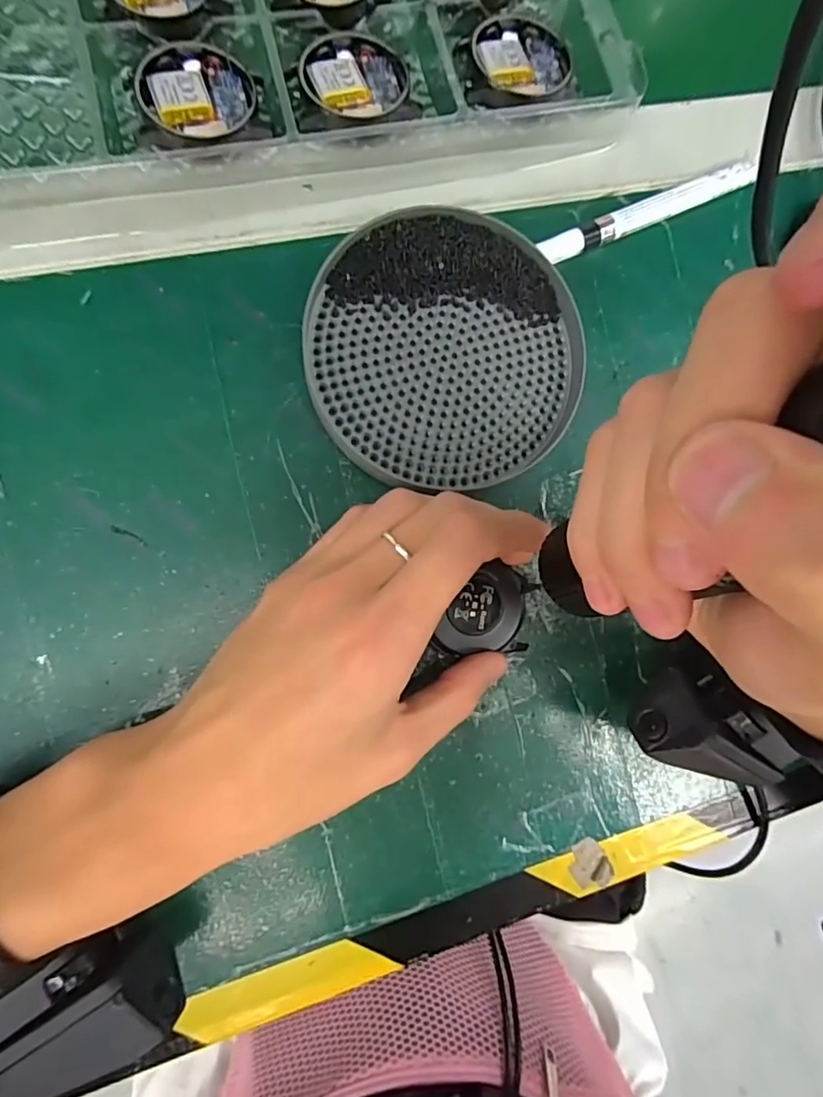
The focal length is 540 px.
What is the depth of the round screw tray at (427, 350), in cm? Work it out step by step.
Endpoints: (443, 208), (443, 491)
True size ≈ 11.8 cm
Size in the image = 491 - 208 = 283 px
Distance = focal length × true size / size in the image = 540 × 11.8 / 283 = 22.5 cm
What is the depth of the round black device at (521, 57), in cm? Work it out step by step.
Endpoints: (472, 56), (570, 56)
True size ≈ 4.3 cm
Size in the image = 570 - 472 = 98 px
Distance = focal length × true size / size in the image = 540 × 4.3 / 98 = 23.7 cm
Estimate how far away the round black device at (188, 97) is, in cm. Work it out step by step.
Endpoints: (134, 89), (256, 90)
True size ≈ 4.8 cm
Size in the image = √((256 - 134)² + (90 - 89)²) = 122 px
Distance = focal length × true size / size in the image = 540 × 4.8 / 122 = 21.2 cm
